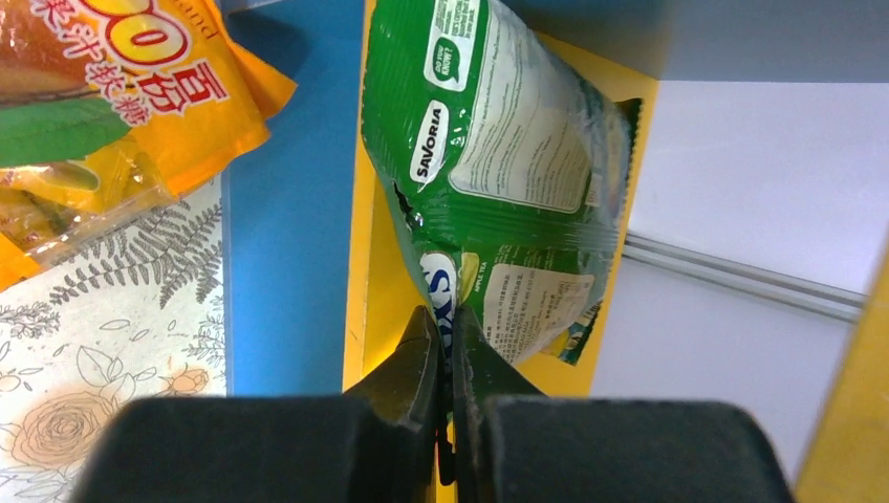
Which side should I shove the orange candy bag at [139, 100] from, right or left, so it slides out of the frame across the more distant side edge?
Answer: Left
Is the pixel column number of the orange candy bag at [139, 100] lower than that of the image's centre column?
Answer: Yes
